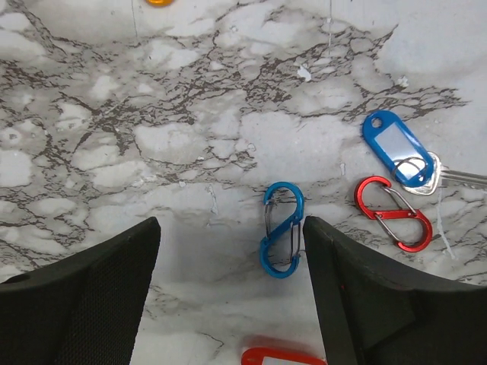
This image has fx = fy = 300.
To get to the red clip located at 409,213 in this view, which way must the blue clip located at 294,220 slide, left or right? right
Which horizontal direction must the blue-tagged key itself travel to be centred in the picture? left
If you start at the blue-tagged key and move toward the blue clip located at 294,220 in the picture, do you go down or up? down
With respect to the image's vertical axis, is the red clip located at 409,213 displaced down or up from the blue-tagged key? down
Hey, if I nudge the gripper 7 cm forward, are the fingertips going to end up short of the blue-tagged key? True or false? false
